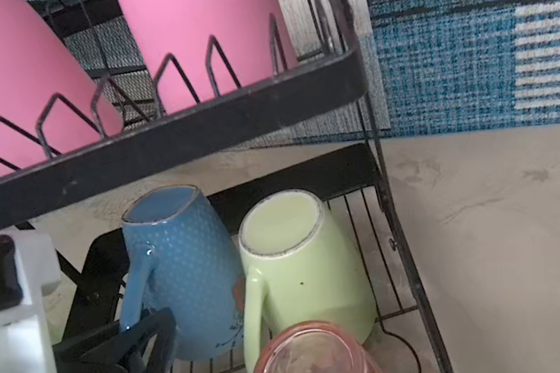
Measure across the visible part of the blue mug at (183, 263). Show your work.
Actual span ≈ 12.1 cm
Opposite edges: (182, 359), (184, 185)
Span in the image = √((184 − 182)² + (359 − 185)²) = 174 px
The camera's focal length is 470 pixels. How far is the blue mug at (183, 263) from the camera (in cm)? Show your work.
Distance = focal length × actual span / span in the image = 470 × 12.1 / 174 = 32.7 cm
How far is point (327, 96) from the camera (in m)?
0.17
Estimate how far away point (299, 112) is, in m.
0.17
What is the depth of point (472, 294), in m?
0.39
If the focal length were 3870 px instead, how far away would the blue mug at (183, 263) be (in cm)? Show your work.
Distance = focal length × actual span / span in the image = 3870 × 12.1 / 174 = 269.1 cm
